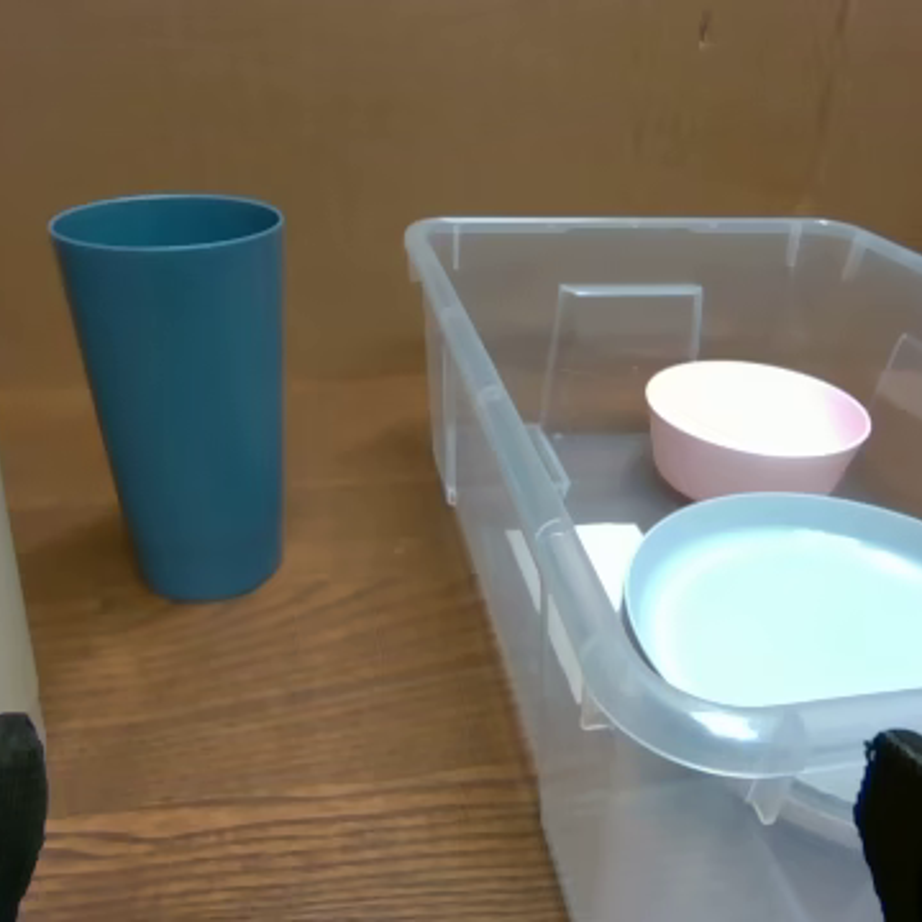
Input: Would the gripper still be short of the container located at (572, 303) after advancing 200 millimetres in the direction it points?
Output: yep
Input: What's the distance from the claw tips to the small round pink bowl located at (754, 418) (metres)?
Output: approximately 0.418 metres
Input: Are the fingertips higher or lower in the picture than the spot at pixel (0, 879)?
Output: higher
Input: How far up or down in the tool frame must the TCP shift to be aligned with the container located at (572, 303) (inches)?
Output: down by 2.3 inches
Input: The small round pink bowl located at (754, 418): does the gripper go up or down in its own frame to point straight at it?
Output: down
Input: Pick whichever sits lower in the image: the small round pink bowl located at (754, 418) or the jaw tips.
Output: the jaw tips
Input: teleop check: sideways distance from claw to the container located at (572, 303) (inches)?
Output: right by 2.6 inches
